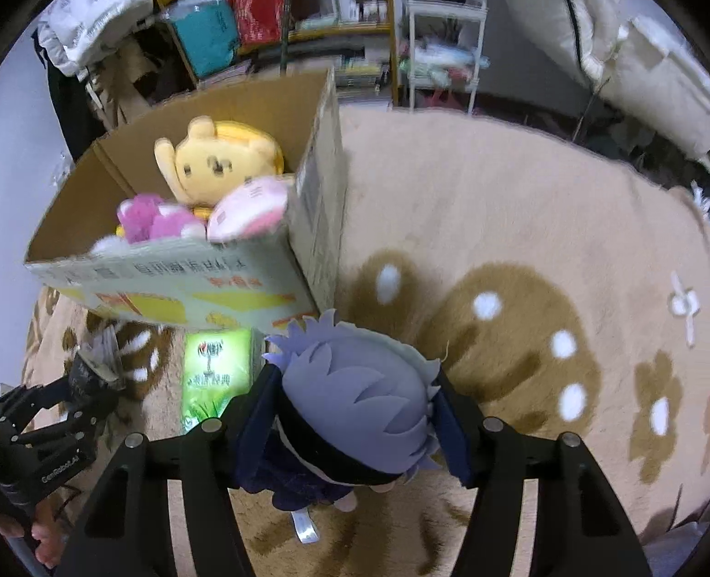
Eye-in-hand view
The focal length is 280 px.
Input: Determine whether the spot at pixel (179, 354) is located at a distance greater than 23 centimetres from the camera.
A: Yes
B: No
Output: B
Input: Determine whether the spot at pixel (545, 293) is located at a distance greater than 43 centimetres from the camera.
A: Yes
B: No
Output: B
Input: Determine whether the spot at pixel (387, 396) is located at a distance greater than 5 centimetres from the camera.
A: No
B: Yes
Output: B
